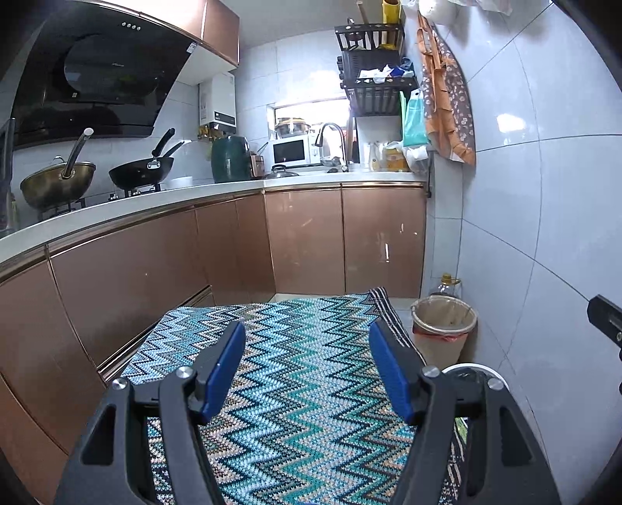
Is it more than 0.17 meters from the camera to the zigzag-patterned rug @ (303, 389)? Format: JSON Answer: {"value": true}
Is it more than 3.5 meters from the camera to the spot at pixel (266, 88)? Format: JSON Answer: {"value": false}
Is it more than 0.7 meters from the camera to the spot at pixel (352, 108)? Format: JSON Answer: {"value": true}
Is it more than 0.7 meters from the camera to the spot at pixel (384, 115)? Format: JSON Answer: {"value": true}
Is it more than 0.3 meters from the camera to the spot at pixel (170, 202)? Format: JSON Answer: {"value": true}
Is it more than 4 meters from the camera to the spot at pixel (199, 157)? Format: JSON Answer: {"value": false}
